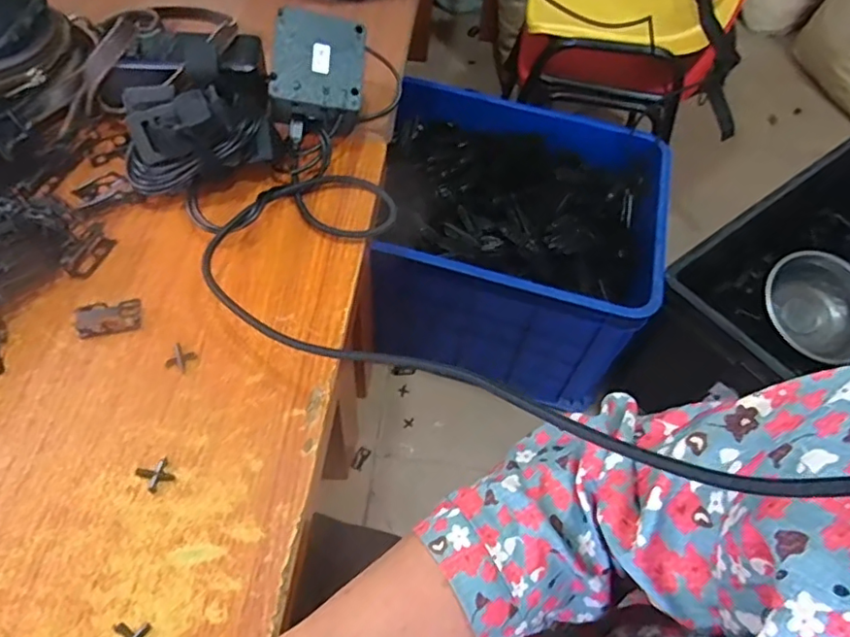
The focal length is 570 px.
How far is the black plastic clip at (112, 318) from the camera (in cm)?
37.2
